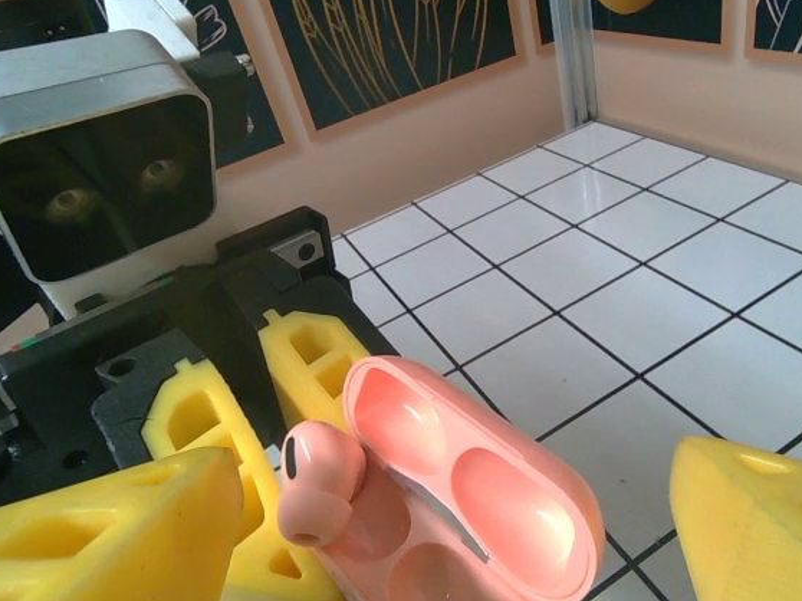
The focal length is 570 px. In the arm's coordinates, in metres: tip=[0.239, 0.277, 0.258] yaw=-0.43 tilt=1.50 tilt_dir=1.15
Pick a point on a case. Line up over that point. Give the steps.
Case: at (470, 512)
Going straight down, the gripper lands at: (461, 503)
Error right in the image ≈ 0.002 m
Error up in the image ≈ -0.001 m
Image right, in the arm's axes = (cos(yaw), sin(yaw)) = (cos(-0.43), sin(-0.43)) = (0.909, -0.417)
Image up, in the arm's axes = (-sin(yaw), cos(yaw)) = (0.417, 0.909)
Move = error right * image right + error up * image up = 0.002 * (0.909, -0.417) + (-0.001) * (0.417, 0.909) = (0.001, -0.002) m
Goal = tip + move = (0.239, 0.277) + (0.001, -0.002) = (0.240, 0.275) m
Length of the move = sqrt(0.001^2 + (-0.002)^2) = 0.002 m
Already lined up (within 0.02 m)? 0.002 < 0.02, so yes
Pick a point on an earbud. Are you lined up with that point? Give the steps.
Earbud: at (322, 462)
Going straight down, the gripper lands at: (461, 503)
Error right in the image ≈ -0.023 m
Error up in the image ≈ 0.007 m
Image right, in the arm's axes = (cos(yaw), sin(yaw)) = (cos(-0.43), sin(-0.43)) = (0.909, -0.417)
Image up, in the arm's axes = (-sin(yaw), cos(yaw)) = (0.417, 0.909)
Move = error right * image right + error up * image up = -0.023 * (0.909, -0.417) + 0.007 * (0.417, 0.909) = (-0.018, 0.016) m
Goal = tip + move = (0.239, 0.277) + (-0.018, 0.016) = (0.221, 0.293) m
Length of the move = sqrt((-0.018)^2 + 0.016^2) = 0.024 m
Lined up (within 0.02 m)? 0.024 >= 0.02, so no
